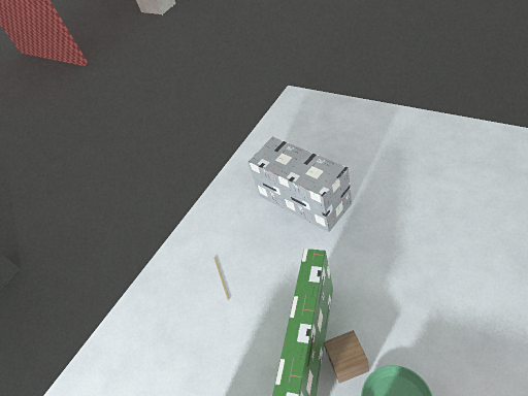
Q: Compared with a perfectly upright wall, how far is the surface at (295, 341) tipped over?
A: ~90 deg
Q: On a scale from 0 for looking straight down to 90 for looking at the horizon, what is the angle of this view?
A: ~41 deg
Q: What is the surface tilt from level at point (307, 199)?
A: ~90 deg
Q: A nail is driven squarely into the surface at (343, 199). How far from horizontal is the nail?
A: ~0 deg
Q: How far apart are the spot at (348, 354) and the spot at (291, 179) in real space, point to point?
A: ~9.9 inches
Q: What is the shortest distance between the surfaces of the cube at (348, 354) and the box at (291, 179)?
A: ~6.8 inches
